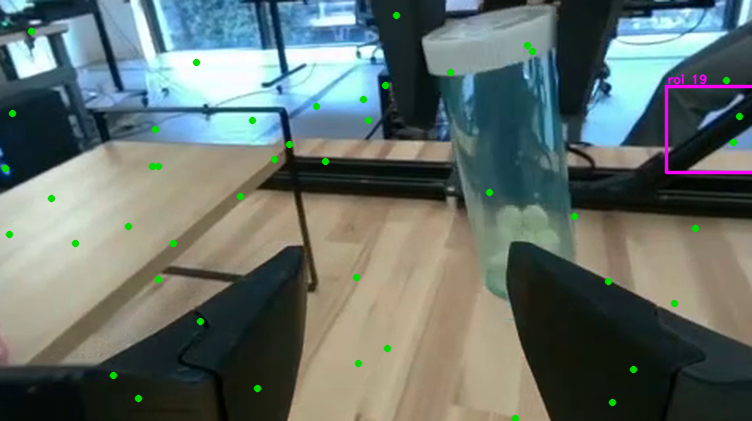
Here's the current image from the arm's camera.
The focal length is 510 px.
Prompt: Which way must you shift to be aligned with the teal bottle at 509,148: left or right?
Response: right

